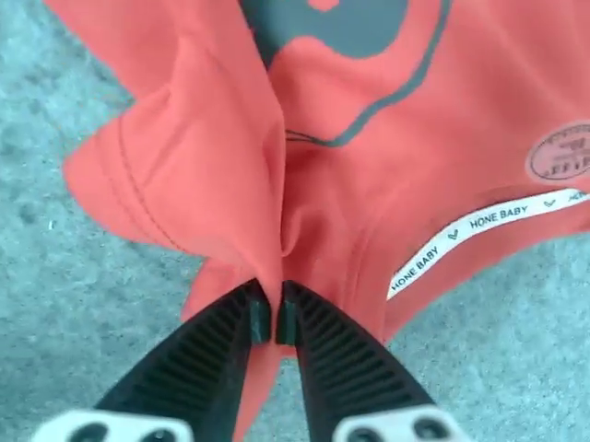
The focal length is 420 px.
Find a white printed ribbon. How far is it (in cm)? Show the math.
Location: (461, 236)
Endpoints: (395, 272), (565, 189)
Apparent span = sqrt((565 - 395)^2 + (272 - 189)^2) = 189 px
Real span: about 7.9 cm
Depth = focal length * real span / apparent span = 420 * 7.9 / 189 = 17.6 cm
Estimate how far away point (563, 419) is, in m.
0.256
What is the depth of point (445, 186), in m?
0.169
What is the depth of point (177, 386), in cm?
8.7
